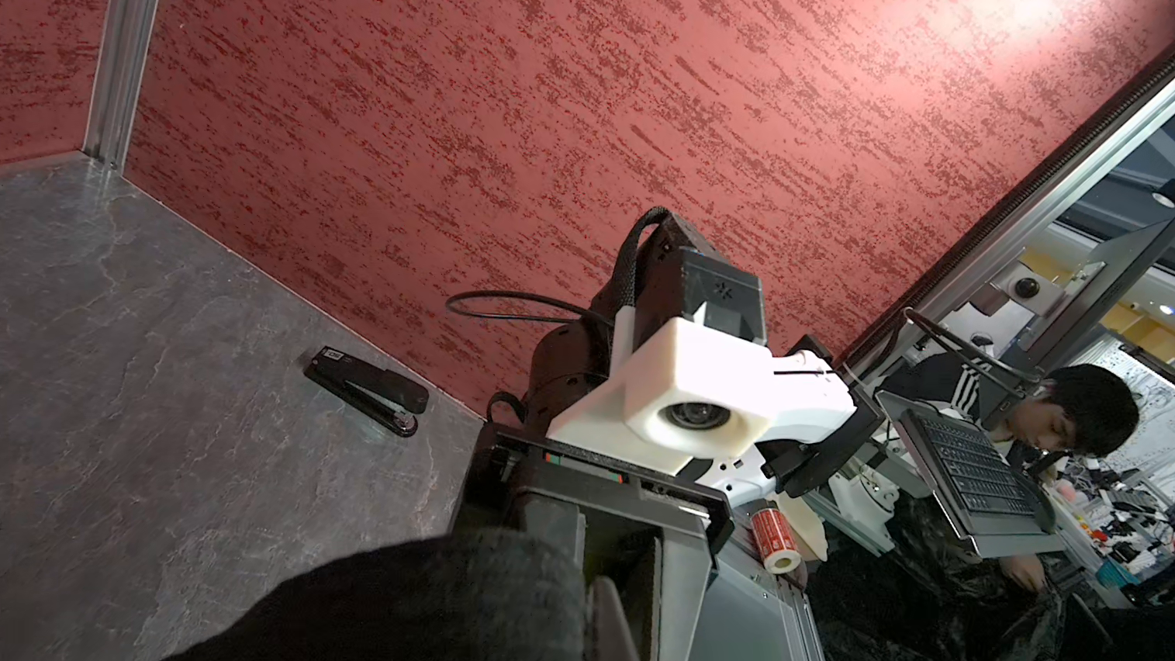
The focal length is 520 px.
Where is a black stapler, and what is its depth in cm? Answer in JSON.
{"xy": [364, 384], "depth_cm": 65.7}
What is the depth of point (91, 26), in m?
0.64
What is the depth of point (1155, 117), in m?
0.55
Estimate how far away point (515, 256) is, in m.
0.74
